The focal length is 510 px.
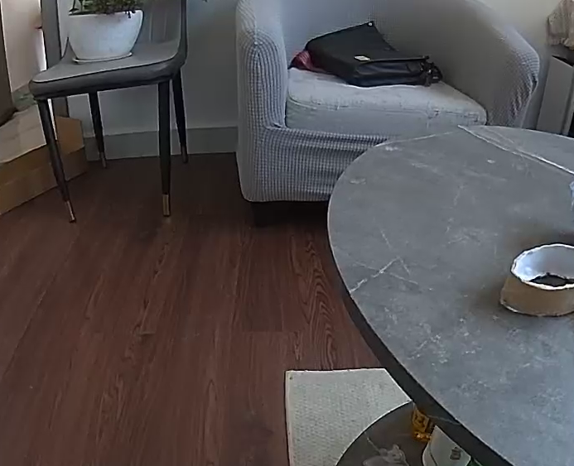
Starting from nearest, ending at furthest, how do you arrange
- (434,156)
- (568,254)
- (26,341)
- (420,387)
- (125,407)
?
1. (420,387)
2. (568,254)
3. (434,156)
4. (125,407)
5. (26,341)

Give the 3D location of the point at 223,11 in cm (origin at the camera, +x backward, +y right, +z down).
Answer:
(-155.5, -21.5, -73.6)

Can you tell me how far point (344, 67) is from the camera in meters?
1.287

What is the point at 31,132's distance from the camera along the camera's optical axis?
2.195m

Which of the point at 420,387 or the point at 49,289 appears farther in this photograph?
the point at 49,289

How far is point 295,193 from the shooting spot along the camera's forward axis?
4.023 feet

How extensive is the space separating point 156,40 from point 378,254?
56.53 inches

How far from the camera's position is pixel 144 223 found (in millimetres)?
1375

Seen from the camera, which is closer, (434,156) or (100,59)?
(434,156)

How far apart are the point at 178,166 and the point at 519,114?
109.8 cm

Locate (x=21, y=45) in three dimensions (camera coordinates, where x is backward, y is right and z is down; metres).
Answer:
(-2.535, -1.525, -1.150)

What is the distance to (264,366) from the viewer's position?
0.903m

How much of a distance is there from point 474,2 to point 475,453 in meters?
1.420

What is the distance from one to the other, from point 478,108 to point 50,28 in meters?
1.415

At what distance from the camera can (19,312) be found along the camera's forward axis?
3.451 feet

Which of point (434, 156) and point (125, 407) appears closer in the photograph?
point (434, 156)

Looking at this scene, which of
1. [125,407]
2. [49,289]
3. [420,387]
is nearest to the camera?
[420,387]

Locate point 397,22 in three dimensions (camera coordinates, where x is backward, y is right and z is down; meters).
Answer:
(-1.442, 0.316, -0.656)

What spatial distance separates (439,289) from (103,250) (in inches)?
45.76

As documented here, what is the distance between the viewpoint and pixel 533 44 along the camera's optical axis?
63.36 inches

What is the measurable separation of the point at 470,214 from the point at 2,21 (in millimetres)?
2853

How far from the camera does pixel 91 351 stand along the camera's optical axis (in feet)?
3.073

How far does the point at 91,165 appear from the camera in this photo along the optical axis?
177.8 centimetres
